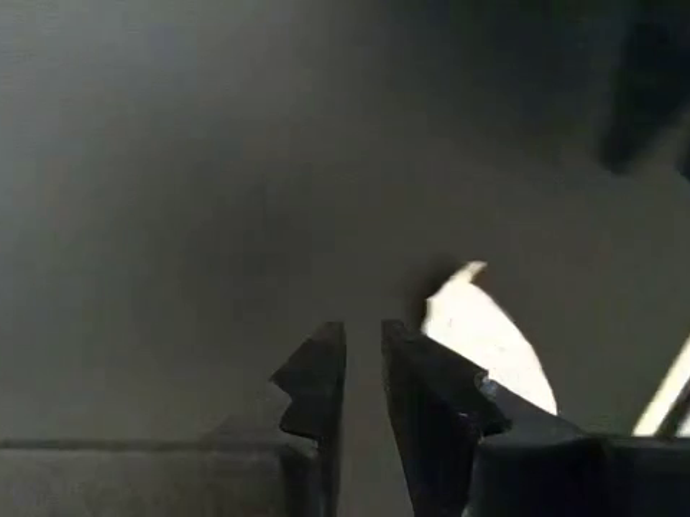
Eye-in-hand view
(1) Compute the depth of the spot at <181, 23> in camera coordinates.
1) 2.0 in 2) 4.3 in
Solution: 2)
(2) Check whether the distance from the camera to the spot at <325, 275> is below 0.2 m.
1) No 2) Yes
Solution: 2)
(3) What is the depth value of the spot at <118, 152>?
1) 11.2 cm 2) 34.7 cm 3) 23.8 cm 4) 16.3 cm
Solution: 1)
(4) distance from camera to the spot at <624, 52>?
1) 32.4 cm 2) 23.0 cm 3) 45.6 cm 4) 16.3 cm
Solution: 4)
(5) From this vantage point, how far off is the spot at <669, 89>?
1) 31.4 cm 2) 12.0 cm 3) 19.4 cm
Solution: 2)
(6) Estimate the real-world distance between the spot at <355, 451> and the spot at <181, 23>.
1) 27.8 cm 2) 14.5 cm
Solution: 2)
